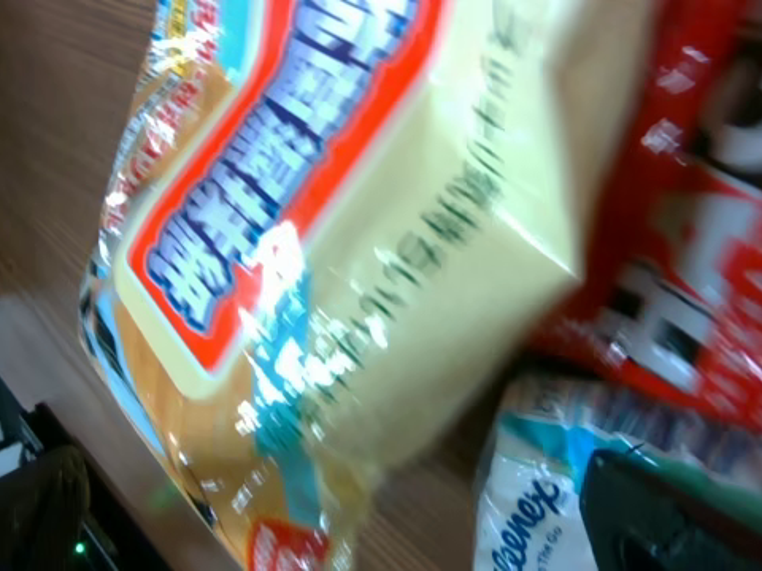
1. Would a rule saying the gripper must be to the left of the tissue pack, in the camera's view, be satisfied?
yes
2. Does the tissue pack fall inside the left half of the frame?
no
